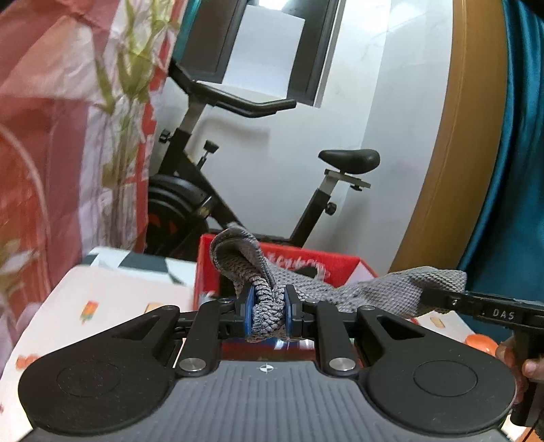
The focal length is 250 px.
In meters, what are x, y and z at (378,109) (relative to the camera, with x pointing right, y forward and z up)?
(0.554, 1.072, 0.592)

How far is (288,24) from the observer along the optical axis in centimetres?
105.9

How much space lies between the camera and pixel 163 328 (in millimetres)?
78

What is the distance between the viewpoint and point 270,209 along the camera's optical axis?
1283 millimetres

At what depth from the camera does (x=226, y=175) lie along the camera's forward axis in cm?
119.9

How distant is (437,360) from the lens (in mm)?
52

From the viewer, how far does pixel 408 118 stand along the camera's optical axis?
0.841 m

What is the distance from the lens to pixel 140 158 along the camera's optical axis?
26.25 inches

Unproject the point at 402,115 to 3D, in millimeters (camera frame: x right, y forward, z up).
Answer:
(573, 883, 479)

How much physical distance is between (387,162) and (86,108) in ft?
3.497

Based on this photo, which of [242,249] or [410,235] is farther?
[410,235]

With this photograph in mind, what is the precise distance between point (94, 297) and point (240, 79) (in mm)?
1205

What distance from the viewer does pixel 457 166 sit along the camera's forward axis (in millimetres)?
647

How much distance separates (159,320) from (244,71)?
135.9cm

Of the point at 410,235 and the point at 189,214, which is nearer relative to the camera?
the point at 410,235

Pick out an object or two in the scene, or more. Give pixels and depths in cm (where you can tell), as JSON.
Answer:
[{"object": "table", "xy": [102, 306], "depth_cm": 34.7}, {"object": "grey cloth", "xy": [373, 288]}]

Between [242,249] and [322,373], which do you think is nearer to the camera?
[322,373]

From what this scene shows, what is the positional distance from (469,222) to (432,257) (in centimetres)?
21.8
